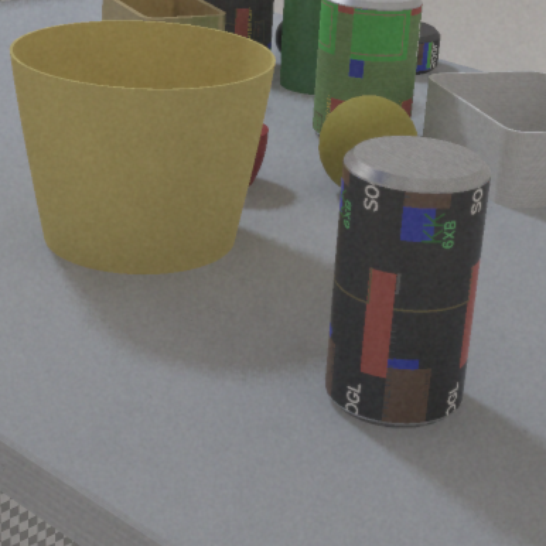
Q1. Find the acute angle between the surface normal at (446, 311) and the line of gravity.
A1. 90°.

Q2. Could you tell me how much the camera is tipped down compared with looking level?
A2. 24°.

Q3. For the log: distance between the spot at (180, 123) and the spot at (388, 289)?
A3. 17.9 cm.

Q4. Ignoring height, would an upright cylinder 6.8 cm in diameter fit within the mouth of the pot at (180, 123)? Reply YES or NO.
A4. YES.

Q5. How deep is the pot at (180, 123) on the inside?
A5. 10.5 cm.

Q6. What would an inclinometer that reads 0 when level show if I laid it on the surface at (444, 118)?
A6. 90°.

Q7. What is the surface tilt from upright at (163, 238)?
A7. 10°.

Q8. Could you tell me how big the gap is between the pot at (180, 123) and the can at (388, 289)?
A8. 12.1 cm.

